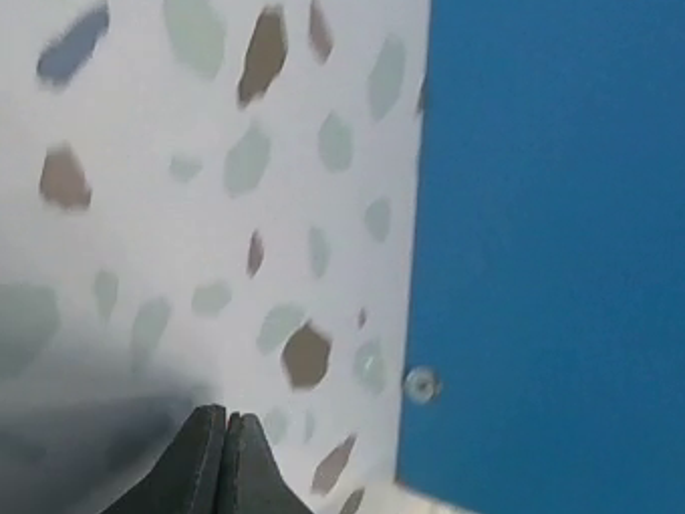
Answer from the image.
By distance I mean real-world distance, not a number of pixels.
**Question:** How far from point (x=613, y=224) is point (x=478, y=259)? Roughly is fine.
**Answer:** Straight line: 35 mm.

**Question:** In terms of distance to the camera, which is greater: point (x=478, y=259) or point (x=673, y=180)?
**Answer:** It would be point (x=478, y=259).

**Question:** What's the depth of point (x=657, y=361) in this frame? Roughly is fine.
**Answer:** Depth: 191 mm.

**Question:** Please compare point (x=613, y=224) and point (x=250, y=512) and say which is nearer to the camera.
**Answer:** That's point (x=250, y=512).

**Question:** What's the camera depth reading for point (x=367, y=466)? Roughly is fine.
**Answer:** 211 mm.

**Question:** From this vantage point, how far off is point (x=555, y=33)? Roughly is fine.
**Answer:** Somewhere near 189 mm.

